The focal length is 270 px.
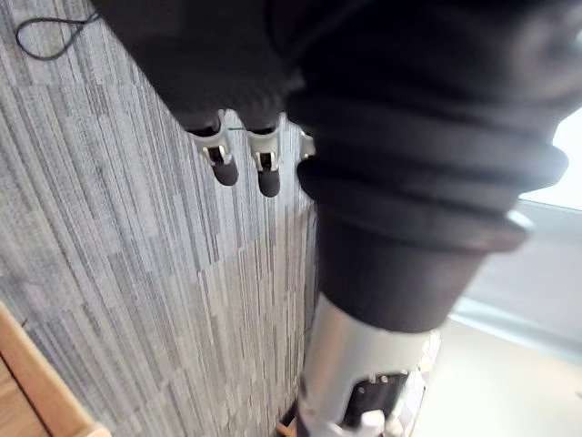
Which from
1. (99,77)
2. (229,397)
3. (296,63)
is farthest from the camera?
(229,397)

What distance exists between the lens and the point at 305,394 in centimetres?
8.3

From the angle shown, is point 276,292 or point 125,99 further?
point 276,292

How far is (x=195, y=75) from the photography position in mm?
82

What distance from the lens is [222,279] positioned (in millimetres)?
1168

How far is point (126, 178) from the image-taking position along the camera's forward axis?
0.746 metres

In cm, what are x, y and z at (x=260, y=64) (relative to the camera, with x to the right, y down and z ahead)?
(-1.0, -4.3, 7.2)

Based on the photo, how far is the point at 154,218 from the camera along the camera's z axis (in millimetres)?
841

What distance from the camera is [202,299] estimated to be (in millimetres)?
1103

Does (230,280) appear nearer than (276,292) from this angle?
Yes

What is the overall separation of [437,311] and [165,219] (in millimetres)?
930

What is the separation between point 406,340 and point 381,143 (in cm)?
4.7

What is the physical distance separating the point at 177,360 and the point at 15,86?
973 millimetres

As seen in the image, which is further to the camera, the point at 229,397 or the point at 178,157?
the point at 229,397

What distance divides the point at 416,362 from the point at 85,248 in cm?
86.2

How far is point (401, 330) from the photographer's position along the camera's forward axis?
0.214 ft

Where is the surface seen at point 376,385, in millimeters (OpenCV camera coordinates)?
(20, 40, 71)

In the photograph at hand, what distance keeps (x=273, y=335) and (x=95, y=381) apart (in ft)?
3.387

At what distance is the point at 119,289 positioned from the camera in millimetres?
813

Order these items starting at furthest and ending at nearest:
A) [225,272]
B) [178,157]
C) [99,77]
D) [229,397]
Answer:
[229,397]
[225,272]
[178,157]
[99,77]

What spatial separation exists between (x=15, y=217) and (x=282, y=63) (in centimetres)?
78.4

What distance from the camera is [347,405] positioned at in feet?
0.236

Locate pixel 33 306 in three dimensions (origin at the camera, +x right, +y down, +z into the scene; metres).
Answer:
(-0.627, 0.186, 0.647)
